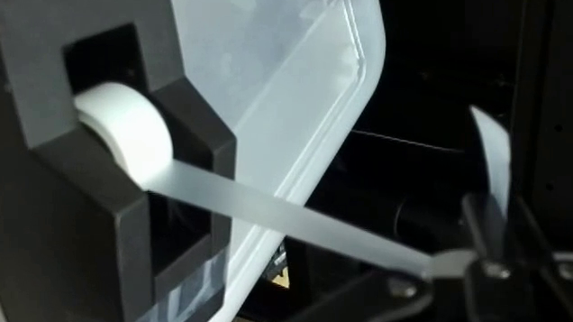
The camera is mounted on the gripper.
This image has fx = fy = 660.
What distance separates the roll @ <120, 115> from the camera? Somewhere near 20.2 centimeters.
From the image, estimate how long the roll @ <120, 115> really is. 3.3 centimeters or so.
